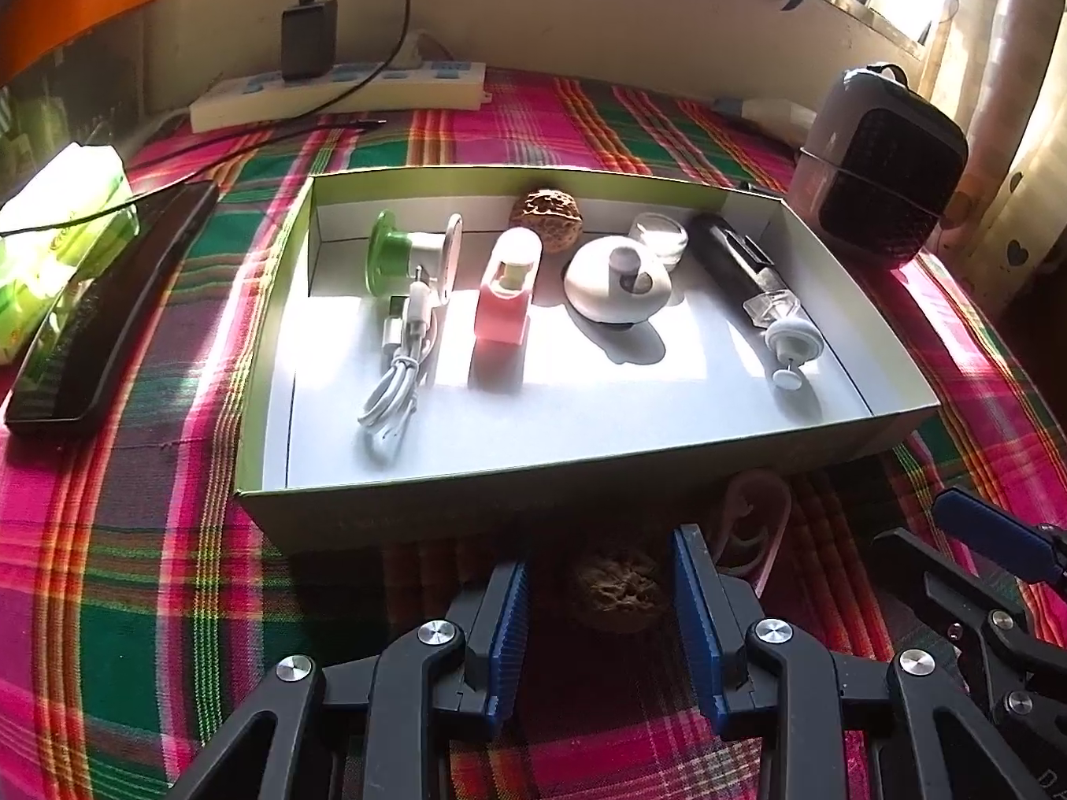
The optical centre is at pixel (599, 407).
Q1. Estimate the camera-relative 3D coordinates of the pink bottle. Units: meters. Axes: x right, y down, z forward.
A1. [-0.033, -0.038, 0.157]

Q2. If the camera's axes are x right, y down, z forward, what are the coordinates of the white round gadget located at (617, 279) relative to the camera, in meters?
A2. [0.006, -0.052, 0.182]

